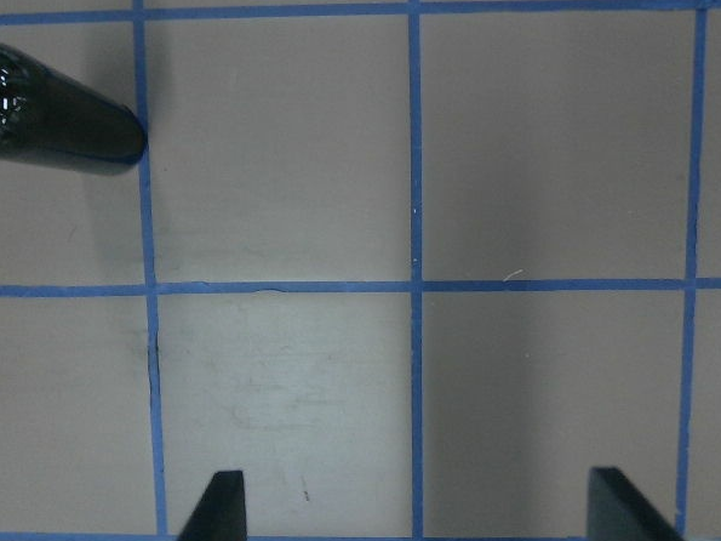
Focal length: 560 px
Operator: Say the depth of pixel (x=27, y=359). (Unit: centimeters) Reply in plain English.
Robot: Maybe 52.2 cm.
Operator: Estimate depth: pixel (x=59, y=376). (Unit: centimeters) Reply in plain English.
Robot: The depth is 52.2 cm.
Operator: Which one is farther, camera-wise: pixel (x=665, y=89) or pixel (x=623, y=480)? Reply in plain English.
Robot: Pixel (x=665, y=89) is the farther one.
Operator: Pixel (x=417, y=308) — depth in centimeters? Reply in plain English.
Robot: Its depth is about 50.1 cm.
Operator: Checking: how far is pixel (x=435, y=518) from my camera right now in centimeters? Reply in plain English.
Robot: The depth is 51.5 cm.
Operator: For this image, determine the depth of pixel (x=606, y=432). (Unit: centimeters) Reply in plain English.
Robot: Its depth is about 50.1 cm.
